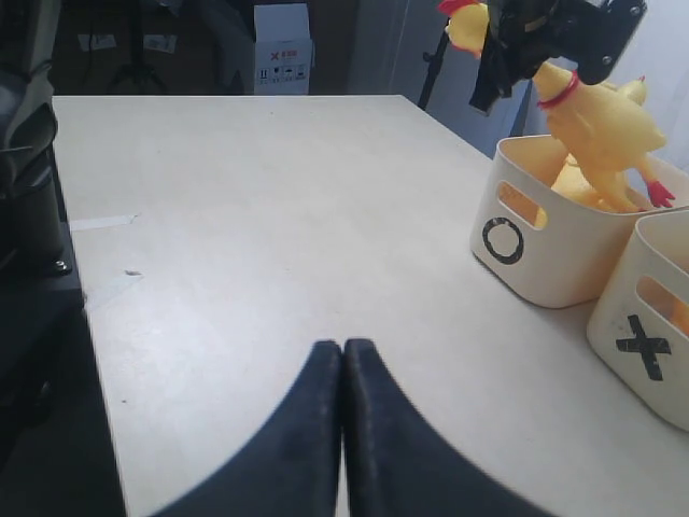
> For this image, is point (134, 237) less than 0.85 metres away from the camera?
yep
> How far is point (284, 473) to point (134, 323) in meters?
0.469 metres
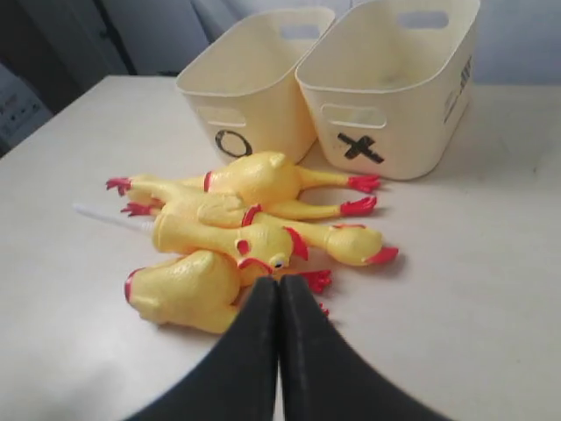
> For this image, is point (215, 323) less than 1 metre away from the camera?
yep
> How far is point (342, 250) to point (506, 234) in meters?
0.169 metres
